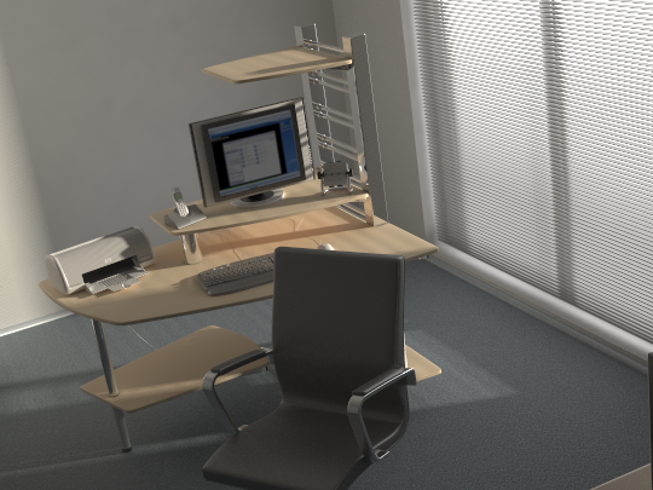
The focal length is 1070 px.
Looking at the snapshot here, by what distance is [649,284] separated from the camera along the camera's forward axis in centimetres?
461

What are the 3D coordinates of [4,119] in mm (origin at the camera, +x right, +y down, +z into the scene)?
(-1736, -678, 5699)

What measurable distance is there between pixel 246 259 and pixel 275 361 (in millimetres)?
822

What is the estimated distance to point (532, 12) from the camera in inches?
191

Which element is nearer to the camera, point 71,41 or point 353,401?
point 353,401

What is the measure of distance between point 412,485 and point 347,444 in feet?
2.52

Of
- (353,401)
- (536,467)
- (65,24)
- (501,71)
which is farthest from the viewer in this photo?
(65,24)

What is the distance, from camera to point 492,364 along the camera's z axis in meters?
4.93

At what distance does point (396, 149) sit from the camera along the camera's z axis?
6193 mm

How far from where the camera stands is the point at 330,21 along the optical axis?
642 cm

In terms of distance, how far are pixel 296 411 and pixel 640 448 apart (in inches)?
54.2

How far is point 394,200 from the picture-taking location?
6388 mm

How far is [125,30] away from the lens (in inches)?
231

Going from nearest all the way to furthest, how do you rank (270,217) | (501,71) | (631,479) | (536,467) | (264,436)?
(631,479), (264,436), (536,467), (270,217), (501,71)

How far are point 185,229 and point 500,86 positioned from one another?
5.62 ft

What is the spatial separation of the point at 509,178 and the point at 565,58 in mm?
794

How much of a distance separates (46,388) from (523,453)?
2414 mm

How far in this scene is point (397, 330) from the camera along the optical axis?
3.52 m

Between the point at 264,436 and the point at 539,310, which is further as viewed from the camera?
the point at 539,310

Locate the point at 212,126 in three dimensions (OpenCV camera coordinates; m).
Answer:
(-0.48, -0.50, 4.52)

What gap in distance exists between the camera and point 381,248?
4.46 meters

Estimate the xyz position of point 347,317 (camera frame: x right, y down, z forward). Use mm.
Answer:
(70, 243, 3600)

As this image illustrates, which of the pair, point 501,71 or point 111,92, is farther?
point 111,92
